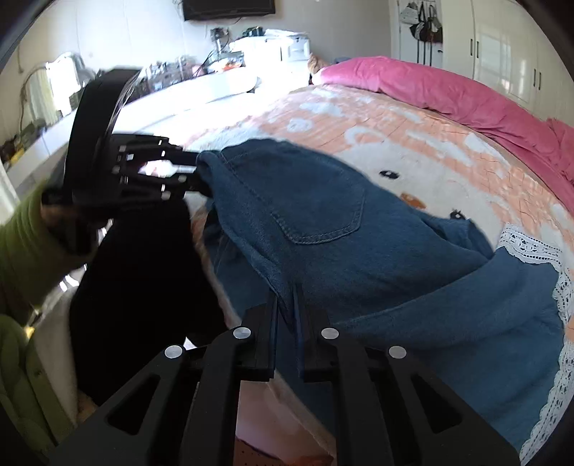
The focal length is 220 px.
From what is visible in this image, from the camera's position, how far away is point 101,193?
0.374 ft

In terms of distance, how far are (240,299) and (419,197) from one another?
0.242 metres

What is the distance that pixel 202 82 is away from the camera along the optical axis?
1.054 m

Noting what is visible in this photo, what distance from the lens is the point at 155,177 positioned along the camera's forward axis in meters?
0.152

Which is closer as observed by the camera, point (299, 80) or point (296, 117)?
point (296, 117)

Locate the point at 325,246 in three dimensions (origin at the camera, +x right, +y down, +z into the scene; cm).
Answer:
(2.7, 0.7, 14.4)

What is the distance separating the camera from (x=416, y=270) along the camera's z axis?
12.6 centimetres

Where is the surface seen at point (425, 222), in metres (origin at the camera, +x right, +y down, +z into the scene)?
(0.115, -0.011, 0.154)

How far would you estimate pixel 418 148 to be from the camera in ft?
1.105

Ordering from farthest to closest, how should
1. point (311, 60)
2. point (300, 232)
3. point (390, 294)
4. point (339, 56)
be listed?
point (339, 56)
point (311, 60)
point (300, 232)
point (390, 294)

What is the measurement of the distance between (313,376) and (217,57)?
5.381ft

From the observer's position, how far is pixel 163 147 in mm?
186

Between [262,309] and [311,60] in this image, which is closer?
[262,309]

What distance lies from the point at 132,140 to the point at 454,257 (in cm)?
30.3

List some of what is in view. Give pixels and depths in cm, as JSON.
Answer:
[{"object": "pants", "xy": [323, 215], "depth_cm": 15.7}, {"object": "cluttered white counter", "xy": [215, 86], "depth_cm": 111.6}]

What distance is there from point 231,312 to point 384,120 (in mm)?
524

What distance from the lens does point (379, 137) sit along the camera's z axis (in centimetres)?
36.7

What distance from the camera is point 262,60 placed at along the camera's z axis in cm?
118.1
